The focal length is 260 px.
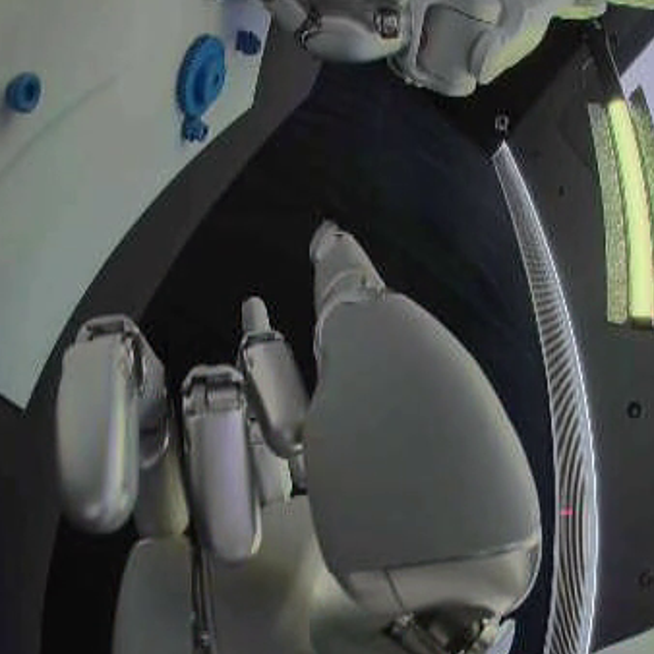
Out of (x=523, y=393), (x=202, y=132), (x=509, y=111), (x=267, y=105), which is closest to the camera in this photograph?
(x=202, y=132)

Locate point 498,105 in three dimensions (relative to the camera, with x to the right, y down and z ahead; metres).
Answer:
(1.589, -1.691, 1.807)

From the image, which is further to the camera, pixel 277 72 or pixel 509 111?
pixel 509 111

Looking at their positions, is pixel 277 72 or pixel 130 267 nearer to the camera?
pixel 130 267

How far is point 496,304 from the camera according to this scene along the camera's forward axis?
3.493 ft

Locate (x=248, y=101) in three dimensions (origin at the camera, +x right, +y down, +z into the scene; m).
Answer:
(-0.112, -0.259, 0.314)

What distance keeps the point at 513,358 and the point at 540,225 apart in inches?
35.89

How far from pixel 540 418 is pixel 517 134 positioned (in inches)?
82.96

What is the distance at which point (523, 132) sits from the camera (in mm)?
1703

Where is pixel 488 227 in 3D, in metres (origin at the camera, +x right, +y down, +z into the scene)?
(0.948, -0.480, 1.326)

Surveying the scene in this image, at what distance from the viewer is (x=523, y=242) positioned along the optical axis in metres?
1.40

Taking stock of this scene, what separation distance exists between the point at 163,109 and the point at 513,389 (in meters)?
1.24

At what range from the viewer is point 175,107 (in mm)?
176

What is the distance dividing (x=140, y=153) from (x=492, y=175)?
2353mm

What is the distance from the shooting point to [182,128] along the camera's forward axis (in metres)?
0.20

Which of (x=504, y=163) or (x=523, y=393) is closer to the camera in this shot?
(x=523, y=393)

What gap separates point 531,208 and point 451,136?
0.74 meters

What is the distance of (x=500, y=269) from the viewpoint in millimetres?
1198

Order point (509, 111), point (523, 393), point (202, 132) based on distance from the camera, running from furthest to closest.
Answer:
point (509, 111), point (523, 393), point (202, 132)

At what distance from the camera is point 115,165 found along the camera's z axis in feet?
0.46

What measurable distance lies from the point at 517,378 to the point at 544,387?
0.876 ft

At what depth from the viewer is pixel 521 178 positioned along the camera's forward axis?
1.57m

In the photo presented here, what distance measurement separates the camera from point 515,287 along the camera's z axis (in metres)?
1.21
